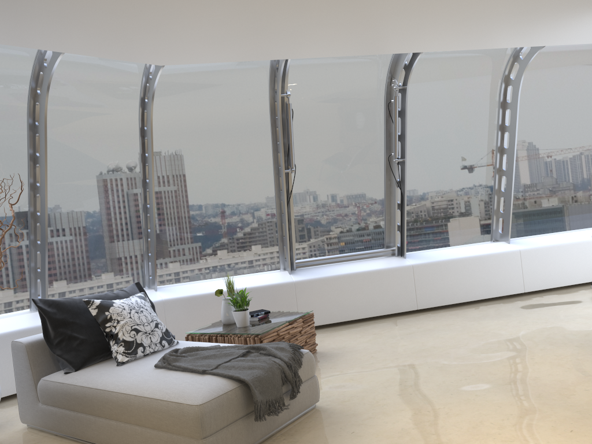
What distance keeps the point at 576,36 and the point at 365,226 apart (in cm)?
317

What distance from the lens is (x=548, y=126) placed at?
703cm

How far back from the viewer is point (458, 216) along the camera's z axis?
7.07 meters

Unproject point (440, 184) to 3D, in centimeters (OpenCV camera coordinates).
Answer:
(194, -50, 688)

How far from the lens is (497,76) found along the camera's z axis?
6.60 meters

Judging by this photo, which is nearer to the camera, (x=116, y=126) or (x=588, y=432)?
(x=588, y=432)

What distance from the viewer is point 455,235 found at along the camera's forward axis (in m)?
7.14

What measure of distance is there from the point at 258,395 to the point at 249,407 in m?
0.11

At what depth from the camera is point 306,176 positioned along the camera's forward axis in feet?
21.1

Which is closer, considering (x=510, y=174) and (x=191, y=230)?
(x=191, y=230)

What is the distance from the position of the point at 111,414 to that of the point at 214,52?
119 inches

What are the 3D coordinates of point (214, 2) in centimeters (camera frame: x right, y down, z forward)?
(-55, -150, 350)

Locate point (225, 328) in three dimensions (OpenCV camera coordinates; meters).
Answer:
(-0.67, 1.00, 4.82)

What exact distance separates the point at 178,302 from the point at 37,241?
1.62m

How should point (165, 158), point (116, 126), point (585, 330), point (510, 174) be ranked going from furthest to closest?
point (510, 174) → point (165, 158) → point (116, 126) → point (585, 330)

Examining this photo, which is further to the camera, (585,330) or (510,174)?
(510,174)

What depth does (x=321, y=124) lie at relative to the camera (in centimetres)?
630

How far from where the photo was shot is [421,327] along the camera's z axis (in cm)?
576

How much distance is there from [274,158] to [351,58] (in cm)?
148

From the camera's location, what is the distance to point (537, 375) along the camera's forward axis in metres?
3.83

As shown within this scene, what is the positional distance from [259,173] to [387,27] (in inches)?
99.0

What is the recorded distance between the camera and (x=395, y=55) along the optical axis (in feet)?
19.6

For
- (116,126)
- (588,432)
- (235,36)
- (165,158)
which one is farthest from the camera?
(165,158)
